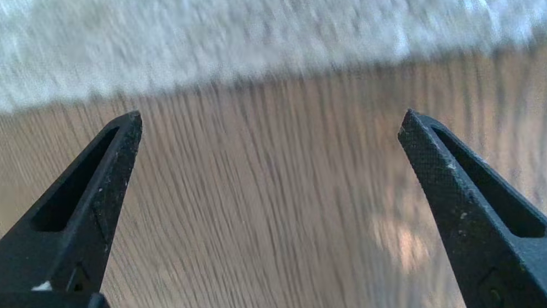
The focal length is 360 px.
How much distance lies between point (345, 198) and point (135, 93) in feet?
0.432

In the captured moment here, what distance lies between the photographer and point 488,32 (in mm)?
152

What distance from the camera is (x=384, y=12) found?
15.7 centimetres

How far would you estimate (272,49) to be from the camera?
0.564 ft

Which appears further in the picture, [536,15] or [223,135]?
[223,135]

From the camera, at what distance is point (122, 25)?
0.183 metres

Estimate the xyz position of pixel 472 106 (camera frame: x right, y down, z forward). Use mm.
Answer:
(89, -22, 164)

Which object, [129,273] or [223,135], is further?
[129,273]

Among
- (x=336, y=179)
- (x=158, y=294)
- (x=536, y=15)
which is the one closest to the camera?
(x=536, y=15)

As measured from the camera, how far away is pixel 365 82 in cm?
16.9

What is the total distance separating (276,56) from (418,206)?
103 mm

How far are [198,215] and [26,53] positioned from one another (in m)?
0.148

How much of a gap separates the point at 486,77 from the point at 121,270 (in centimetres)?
25.0

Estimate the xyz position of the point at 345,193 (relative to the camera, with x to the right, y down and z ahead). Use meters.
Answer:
(0.037, 0.021, 0.189)

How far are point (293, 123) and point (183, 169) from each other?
2.88 inches

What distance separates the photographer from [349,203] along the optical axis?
0.190m

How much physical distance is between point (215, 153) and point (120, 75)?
7.2cm

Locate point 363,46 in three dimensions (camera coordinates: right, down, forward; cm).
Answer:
(4.1, -5.0, 16.4)

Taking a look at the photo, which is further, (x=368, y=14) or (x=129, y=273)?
(x=129, y=273)

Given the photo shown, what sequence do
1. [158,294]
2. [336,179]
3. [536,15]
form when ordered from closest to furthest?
[536,15]
[336,179]
[158,294]

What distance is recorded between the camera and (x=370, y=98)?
0.562ft

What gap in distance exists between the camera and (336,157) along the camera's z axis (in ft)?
0.606

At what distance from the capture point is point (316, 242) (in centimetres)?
20.3
